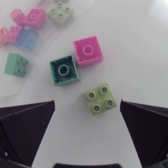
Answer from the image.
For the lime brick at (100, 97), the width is 3.1 cm.
